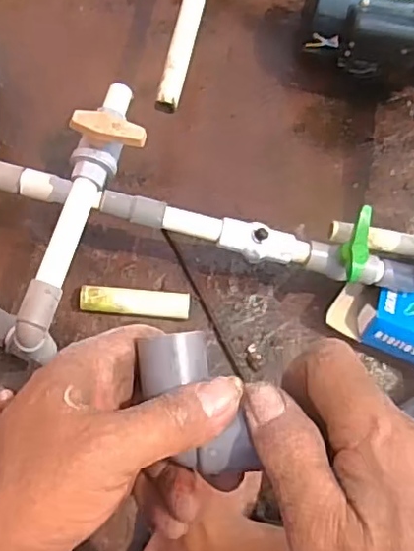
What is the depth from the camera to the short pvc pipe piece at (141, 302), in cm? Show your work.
Opposite edges: (78, 298), (189, 308)
Physical size across the line of sight ~ 14.2 cm
Size in the image = sqrt((189 - 78)**2 + (308 - 298)**2) = 111 px
Focal length ~ 600 px
Depth = focal length * physical size / size in the image = 600 * 14.2 / 111 = 76.8 cm
